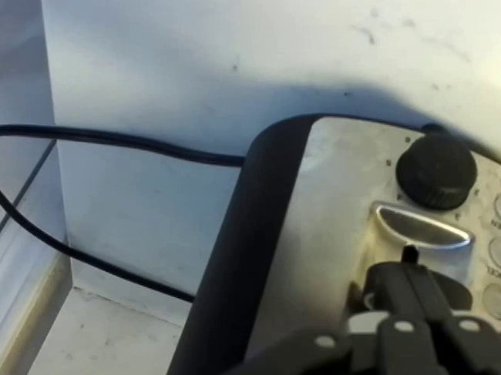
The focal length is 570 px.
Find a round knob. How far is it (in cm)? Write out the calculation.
Position in the image: (437, 165)
Edge pixels: (411, 145), (465, 199)
Size in the image = √((465 − 411)² + (199 − 145)²) = 76 px
True size ≈ 2.8 cm
Distance = focal length × true size ÷ size in the image = 570 × 2.8 ÷ 76 = 21.0 cm
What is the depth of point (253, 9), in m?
0.217
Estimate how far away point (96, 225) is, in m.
0.409
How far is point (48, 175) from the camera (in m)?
0.587
